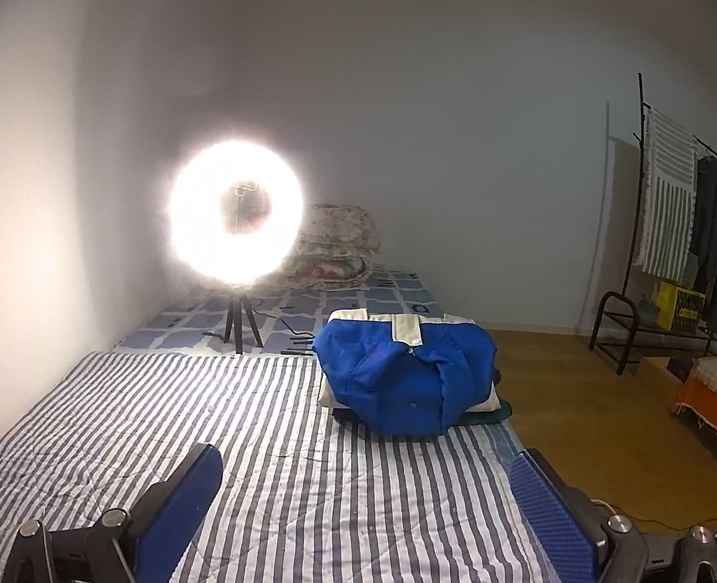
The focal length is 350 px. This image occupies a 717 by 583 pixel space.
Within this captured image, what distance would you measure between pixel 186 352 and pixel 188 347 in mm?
35

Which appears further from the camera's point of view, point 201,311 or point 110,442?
point 201,311

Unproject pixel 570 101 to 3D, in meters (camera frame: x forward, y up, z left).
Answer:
(1.615, 1.237, -1.272)

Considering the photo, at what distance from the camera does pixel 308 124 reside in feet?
5.564

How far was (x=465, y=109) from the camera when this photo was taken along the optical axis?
1.679m

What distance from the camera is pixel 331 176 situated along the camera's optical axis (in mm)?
1783

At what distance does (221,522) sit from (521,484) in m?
0.395

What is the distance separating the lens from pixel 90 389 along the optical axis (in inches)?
22.26

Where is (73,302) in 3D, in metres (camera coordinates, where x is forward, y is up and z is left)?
(0.660, 0.008, 0.718)

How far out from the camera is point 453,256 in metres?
1.935

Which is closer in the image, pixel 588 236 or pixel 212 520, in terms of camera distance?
pixel 212 520

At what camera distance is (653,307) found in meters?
1.520

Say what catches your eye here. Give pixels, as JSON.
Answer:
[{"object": "clothes rack", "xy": [640, 166]}]

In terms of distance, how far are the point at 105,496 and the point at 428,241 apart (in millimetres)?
1837

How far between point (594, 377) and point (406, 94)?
1.819 meters

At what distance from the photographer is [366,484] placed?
418mm

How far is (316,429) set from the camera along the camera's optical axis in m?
0.535

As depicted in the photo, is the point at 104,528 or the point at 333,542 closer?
the point at 104,528
